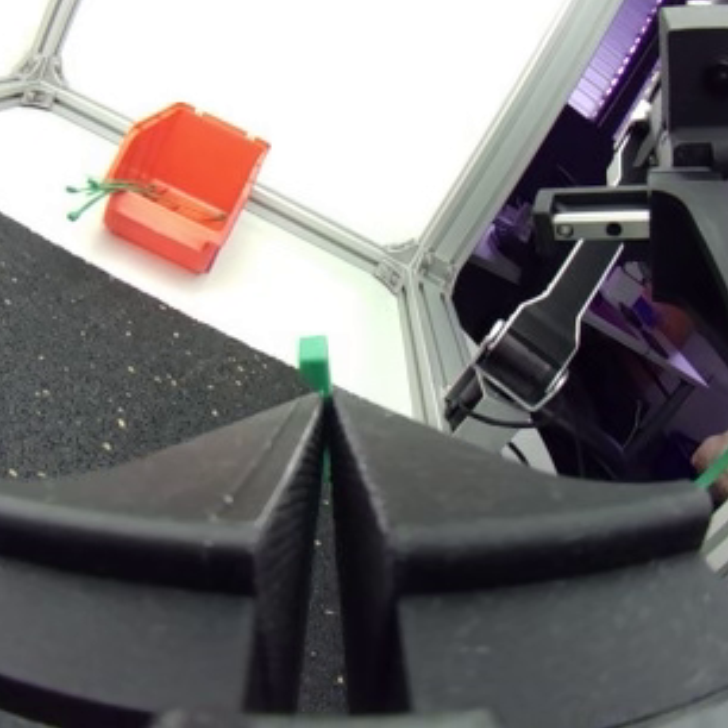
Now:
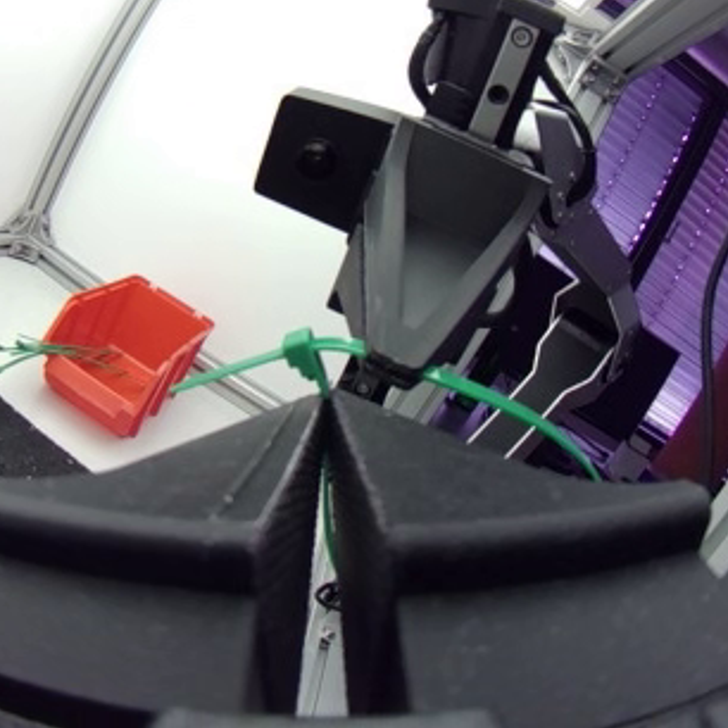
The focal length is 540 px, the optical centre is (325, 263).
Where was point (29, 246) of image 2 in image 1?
[43, 91]
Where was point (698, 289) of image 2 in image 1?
hidden
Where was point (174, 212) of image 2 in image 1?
[207, 36]
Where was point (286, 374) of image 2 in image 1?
[337, 195]
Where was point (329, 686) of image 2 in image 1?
hidden
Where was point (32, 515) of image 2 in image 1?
on the gripper
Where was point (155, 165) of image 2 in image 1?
out of view
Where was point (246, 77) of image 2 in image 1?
out of view
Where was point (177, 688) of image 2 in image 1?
on the gripper
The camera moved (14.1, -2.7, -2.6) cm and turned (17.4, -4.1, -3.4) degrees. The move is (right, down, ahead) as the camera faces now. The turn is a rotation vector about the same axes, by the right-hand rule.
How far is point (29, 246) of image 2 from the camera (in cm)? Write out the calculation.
Same point in image 1: (43, 91)
Lens distortion: too large to triangulate
Estimated depth ~ 86.1 cm
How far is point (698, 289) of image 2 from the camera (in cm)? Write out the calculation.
Same point in image 1: hidden, so can't triangulate
Estimated depth ~ 230.1 cm
